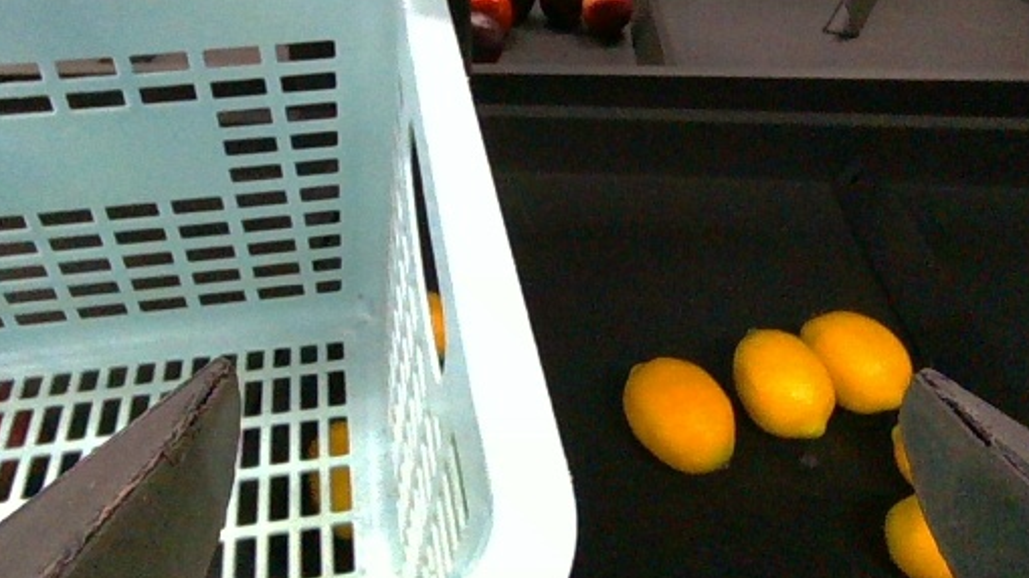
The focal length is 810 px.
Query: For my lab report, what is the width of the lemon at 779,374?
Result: 6.6 cm
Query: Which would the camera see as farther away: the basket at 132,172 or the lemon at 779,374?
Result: the lemon
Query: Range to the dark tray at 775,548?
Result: 50.6 cm
